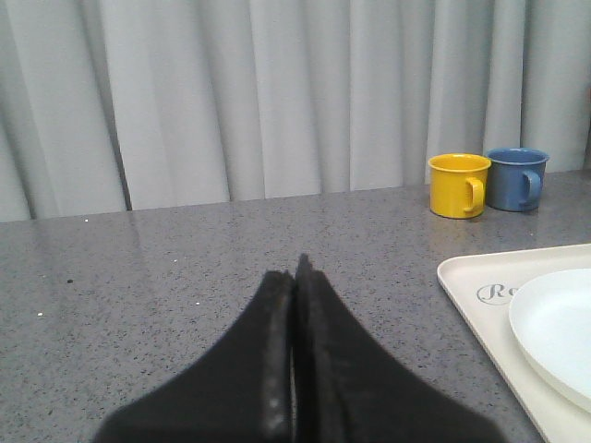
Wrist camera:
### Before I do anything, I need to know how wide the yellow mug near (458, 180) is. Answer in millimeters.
The yellow mug near (458, 180) is approximately 70 mm in width.

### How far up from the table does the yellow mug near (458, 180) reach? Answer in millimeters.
In this pose, the height of the yellow mug near (458, 180) is 68 mm.

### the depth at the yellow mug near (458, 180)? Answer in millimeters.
The camera is separated from the yellow mug near (458, 180) by 569 mm.

